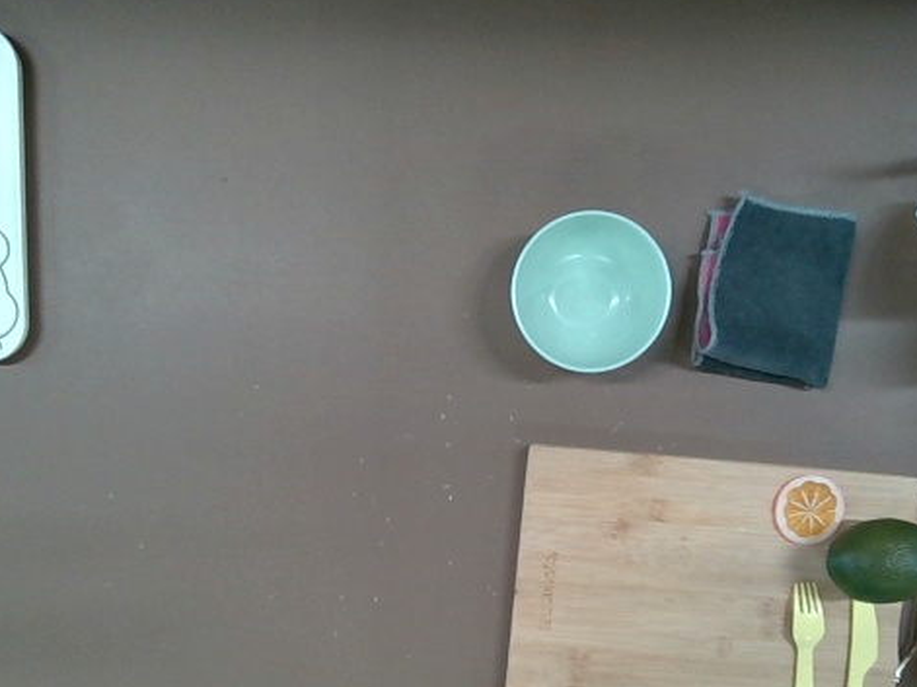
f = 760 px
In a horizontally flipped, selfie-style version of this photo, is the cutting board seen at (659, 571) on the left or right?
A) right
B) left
B)
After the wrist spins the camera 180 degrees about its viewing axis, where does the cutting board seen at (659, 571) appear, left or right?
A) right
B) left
B)
